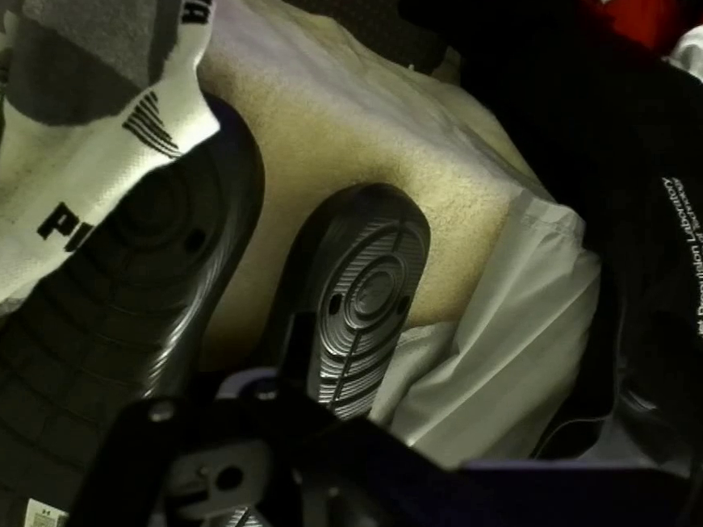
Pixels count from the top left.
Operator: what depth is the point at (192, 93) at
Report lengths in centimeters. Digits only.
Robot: 24.4
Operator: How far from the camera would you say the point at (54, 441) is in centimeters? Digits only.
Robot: 29.2
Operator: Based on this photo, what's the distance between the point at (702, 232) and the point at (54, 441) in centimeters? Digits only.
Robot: 43.0
